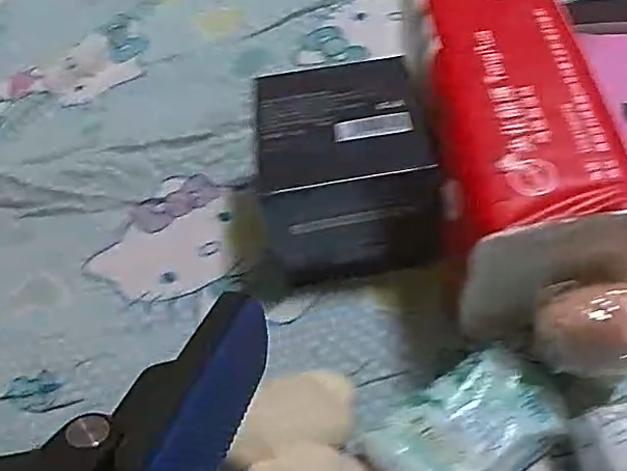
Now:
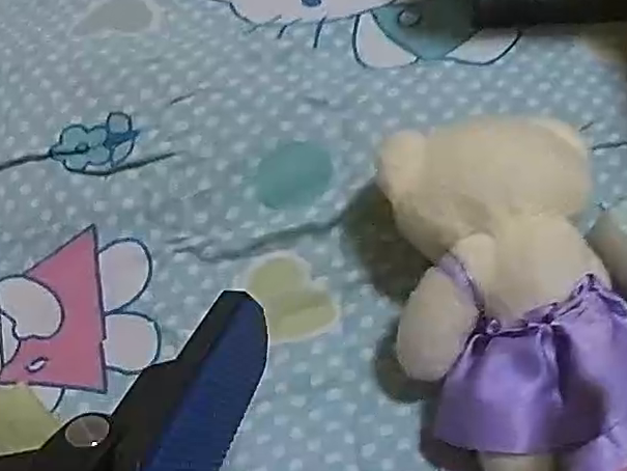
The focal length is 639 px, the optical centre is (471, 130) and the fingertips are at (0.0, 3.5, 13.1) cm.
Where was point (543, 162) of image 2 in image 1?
[311, 408]
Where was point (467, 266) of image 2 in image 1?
out of view
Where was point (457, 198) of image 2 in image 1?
[249, 437]
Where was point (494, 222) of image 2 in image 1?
[276, 451]
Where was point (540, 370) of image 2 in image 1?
out of view
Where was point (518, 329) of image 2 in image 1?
out of view
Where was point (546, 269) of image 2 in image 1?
out of view
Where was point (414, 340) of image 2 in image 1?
out of view
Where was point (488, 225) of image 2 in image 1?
[272, 453]
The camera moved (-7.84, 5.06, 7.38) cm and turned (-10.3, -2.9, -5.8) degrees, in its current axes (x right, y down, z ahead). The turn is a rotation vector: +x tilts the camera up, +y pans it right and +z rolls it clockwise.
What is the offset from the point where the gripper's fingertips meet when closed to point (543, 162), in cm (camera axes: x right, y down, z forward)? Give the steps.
In image 1: (311, 408)
Lens distortion: too large to triangulate
Depth by eye ≈ 16.8 cm
Right of the camera = (x − centre x) × depth / focal length = (543 − 471) × 16.8 / 639 = 1.9 cm
Down from the camera = (y − centre y) × depth / focal length = (162 − 130) × 16.8 / 639 = 0.8 cm
Offset = (right, down, depth) − fingertips = (1.9, 0.8, 16.8) − (0.0, 3.5, 13.1) = (1.9, -2.7, 3.7) cm
Is that point where the fingertips would close? no
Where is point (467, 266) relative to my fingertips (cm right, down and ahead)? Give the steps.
In image 1: out of view, so can't triangulate
Depth by eye ≈ 15.1 cm
Right of the camera = (x − centre x) × depth / focal length = (467 − 471) × 15.1 / 639 = -0.1 cm
Down from the camera = (y − centre y) × depth / focal length = (266 − 130) × 15.1 / 639 = 3.2 cm
Offset = (right, down, depth) − fingertips = (-0.1, 3.2, 15.1) − (0.0, 3.5, 13.1) = (-0.1, -0.3, 2.0) cm
Is that point where the fingertips would close? no
